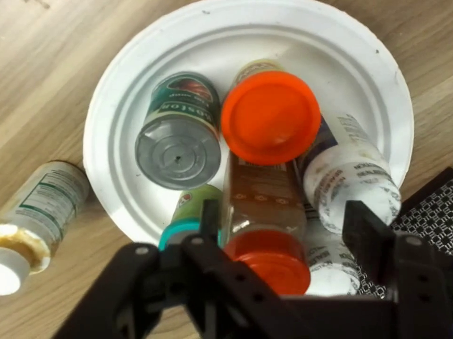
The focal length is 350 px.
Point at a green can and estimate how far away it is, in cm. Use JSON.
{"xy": [177, 146], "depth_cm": 17.4}
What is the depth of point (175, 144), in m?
0.173
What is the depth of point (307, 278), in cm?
16.1
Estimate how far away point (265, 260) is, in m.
0.156
